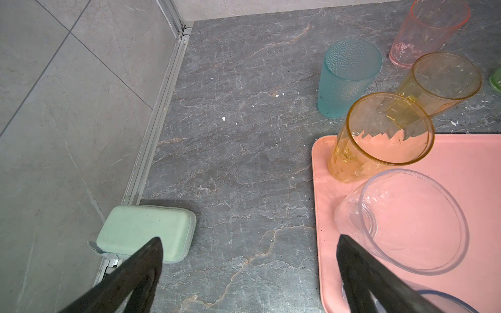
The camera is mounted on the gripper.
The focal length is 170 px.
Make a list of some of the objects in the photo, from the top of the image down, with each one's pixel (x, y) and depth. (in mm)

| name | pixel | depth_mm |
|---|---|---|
| clear plastic cup | [434, 29] | 294 |
| teal plastic cup | [350, 66] | 263 |
| light green case | [126, 229] | 298 |

